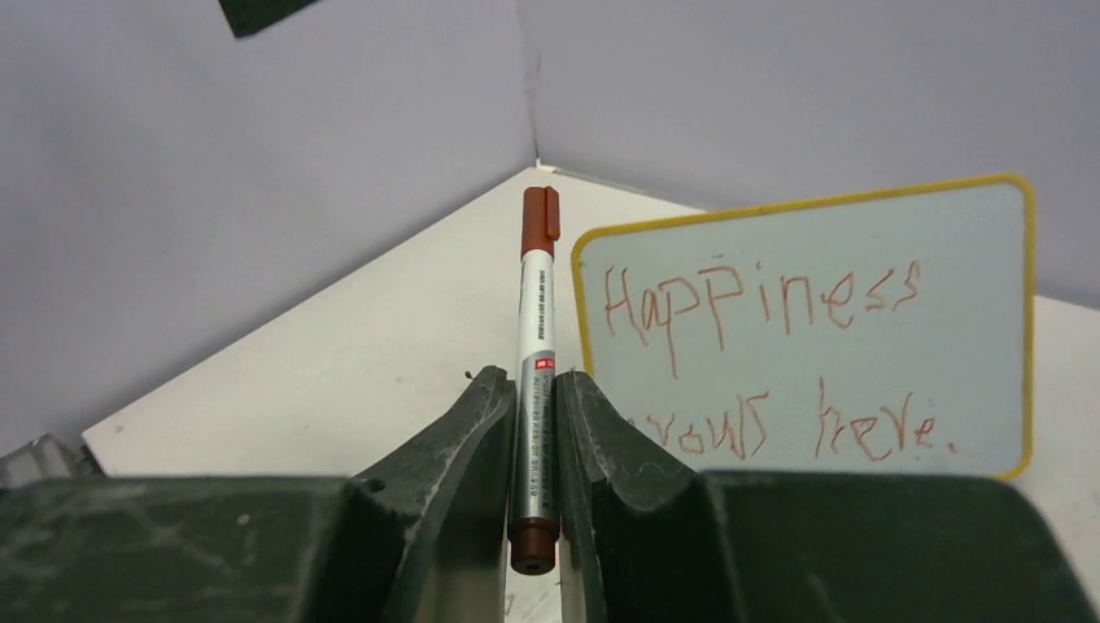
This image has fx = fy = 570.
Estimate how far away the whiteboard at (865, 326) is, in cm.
37.9
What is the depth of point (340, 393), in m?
0.571
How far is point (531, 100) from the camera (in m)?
0.913
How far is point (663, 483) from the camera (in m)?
0.073
